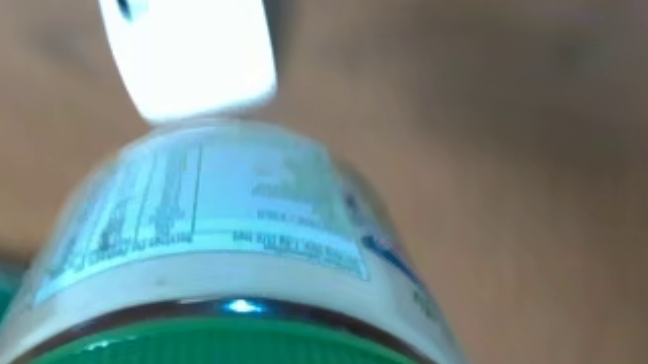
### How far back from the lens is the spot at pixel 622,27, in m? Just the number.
0.439

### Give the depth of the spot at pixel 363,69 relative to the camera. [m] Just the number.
0.433

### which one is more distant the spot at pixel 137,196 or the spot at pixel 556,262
spot at pixel 556,262

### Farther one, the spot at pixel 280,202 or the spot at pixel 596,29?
spot at pixel 596,29

